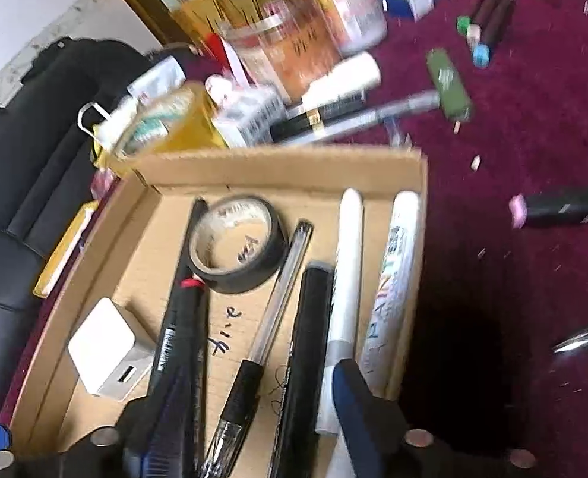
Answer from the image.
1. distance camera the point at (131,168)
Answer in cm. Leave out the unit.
25.2
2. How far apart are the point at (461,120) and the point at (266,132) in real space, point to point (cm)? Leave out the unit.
14.3
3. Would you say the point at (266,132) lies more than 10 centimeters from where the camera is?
yes
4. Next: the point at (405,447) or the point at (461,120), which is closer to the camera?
point at (405,447)
